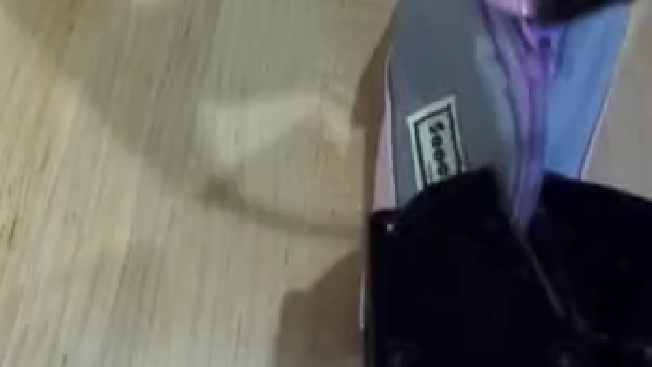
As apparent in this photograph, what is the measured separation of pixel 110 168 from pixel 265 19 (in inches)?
3.69

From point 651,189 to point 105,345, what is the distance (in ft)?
0.77

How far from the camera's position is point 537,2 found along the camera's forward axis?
0.642ft

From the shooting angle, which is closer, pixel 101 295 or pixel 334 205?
pixel 101 295

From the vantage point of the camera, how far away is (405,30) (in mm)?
226

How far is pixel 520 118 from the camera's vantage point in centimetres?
18.9

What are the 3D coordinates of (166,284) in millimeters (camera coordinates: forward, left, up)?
(252, 58, -36)

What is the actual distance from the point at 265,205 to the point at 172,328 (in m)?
0.06

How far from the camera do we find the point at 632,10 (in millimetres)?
335

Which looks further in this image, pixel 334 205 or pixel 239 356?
pixel 334 205

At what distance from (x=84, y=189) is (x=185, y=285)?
53mm

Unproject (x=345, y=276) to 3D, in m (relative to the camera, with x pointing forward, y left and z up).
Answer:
(0.263, -0.008, -0.035)

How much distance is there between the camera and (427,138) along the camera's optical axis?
0.21 m

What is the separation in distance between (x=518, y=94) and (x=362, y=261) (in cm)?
10.3

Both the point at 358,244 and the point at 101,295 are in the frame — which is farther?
the point at 358,244

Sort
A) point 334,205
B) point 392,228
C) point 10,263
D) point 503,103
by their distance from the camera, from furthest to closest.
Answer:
1. point 334,205
2. point 10,263
3. point 503,103
4. point 392,228

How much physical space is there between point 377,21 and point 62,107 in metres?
0.14

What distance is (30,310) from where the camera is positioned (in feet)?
0.80

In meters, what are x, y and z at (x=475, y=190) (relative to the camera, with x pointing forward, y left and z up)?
(0.163, -0.036, -0.002)

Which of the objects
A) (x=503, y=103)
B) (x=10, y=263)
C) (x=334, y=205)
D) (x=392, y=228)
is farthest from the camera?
(x=334, y=205)

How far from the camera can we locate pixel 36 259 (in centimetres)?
24.8

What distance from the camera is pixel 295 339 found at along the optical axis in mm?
252

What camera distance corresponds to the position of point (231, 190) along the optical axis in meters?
0.27
